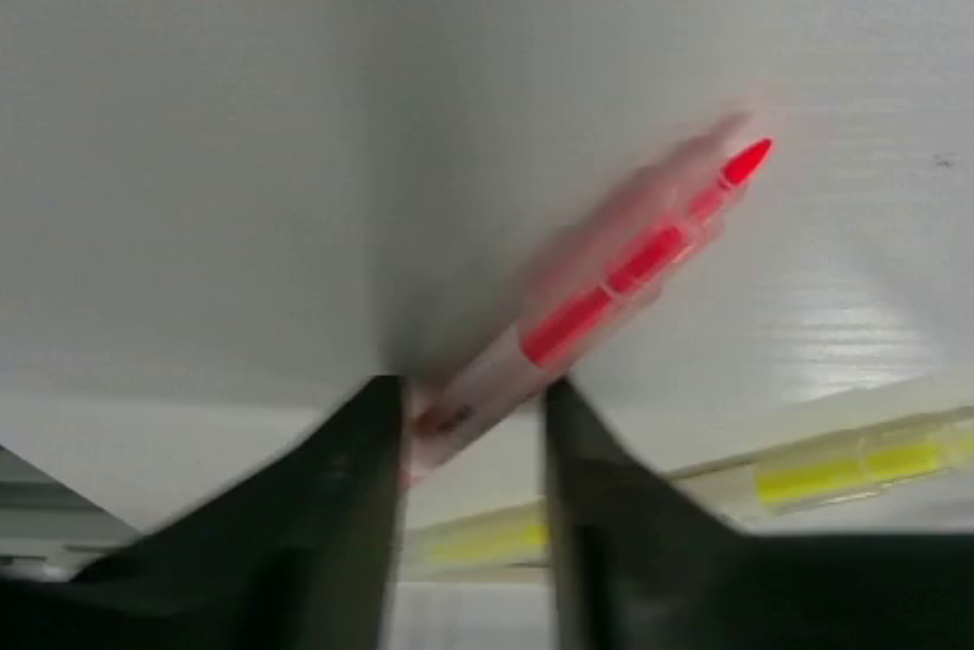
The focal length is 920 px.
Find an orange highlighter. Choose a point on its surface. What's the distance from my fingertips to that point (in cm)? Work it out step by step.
Where the fingertips would meet: at (470, 395), depth ≈ 14.9 cm
Orange highlighter: at (618, 259), depth ≈ 11.3 cm
Ahead = object depth - fingertip depth = 11.3 - 14.9 = -3.6 cm
Right of the fingertips ≈ 2.0 cm
Down from the fingertips ≈ -2.1 cm
Distance = sqrt(ahead^2 + right^2 + down^2) = sqrt((-3.6)^2 + 2.0^2 + (-2.1)^2) = 4.6 cm
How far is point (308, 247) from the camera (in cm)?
12.1
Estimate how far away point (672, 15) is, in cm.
8.3
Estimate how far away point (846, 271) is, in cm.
11.4
